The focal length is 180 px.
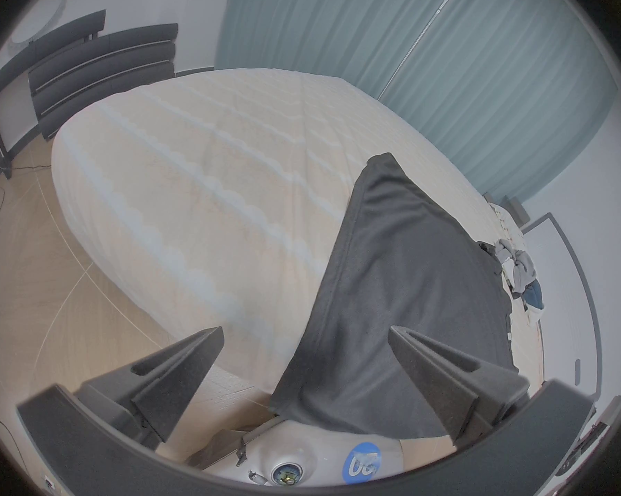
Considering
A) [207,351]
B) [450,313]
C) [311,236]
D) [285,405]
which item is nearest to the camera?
[207,351]

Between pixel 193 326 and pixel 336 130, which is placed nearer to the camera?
pixel 193 326

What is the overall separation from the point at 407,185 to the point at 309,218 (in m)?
0.242

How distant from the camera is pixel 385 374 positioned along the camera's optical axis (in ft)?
0.456

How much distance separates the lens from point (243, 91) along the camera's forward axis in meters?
0.274

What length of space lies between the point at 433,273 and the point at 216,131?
353 millimetres

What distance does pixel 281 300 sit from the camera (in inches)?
5.39

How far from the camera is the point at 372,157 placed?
0.310 m

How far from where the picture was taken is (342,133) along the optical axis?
12.97 inches

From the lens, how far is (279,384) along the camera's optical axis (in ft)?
0.373

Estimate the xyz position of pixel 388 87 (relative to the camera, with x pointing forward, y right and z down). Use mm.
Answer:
(986, 598, -1195)

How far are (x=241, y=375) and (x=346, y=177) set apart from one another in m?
0.267

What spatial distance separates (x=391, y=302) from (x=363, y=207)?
12.2cm

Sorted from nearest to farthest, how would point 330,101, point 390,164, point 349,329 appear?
point 349,329, point 390,164, point 330,101

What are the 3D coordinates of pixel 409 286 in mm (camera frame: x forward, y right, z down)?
(191, 115, 45)

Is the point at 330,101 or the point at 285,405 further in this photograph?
the point at 330,101

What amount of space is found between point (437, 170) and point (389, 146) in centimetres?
30.0

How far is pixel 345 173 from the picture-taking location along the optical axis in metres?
0.256

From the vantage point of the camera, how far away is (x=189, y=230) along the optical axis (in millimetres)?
128

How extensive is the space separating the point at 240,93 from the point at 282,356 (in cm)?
42.5

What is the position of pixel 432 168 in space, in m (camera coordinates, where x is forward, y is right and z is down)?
(0.540, 0.440, -0.284)

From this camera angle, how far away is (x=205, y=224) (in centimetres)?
13.6

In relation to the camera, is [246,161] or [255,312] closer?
[255,312]
